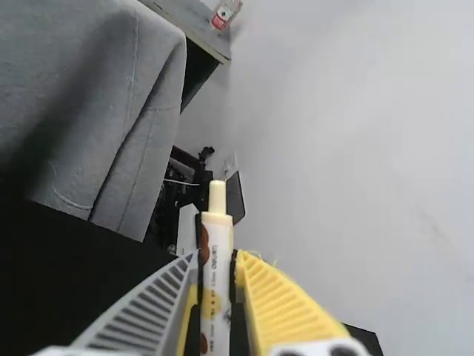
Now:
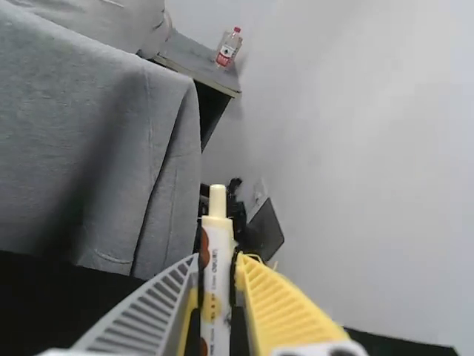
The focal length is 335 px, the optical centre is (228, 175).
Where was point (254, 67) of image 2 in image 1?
[248, 38]
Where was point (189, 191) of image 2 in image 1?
[160, 149]
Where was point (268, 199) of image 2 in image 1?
[237, 172]
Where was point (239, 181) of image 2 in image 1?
[211, 150]
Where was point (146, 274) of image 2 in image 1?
[104, 224]
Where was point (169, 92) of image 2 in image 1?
[159, 42]
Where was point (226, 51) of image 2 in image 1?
[223, 13]
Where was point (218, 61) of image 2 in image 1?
[214, 22]
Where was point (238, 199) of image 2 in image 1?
[207, 168]
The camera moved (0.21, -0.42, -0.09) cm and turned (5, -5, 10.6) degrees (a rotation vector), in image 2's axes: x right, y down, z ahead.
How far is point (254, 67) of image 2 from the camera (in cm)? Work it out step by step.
Same point in image 1: (248, 38)
Lens distortion: small
With the camera's turn undone = (248, 38) rotated by (-5, 5, -10.6) degrees = (254, 66)
Shift in y = 66 − 67 = -1 px, too small to triangulate
Depth ≈ 158.7 cm
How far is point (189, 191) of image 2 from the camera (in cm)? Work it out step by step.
Same point in image 1: (160, 149)
Lens distortion: small
With the camera's turn undone = (160, 149) rotated by (-5, 5, -10.6) degrees = (189, 188)
Shift in y = 188 − 191 = -3 px, too small to triangulate
Depth ≈ 58.9 cm
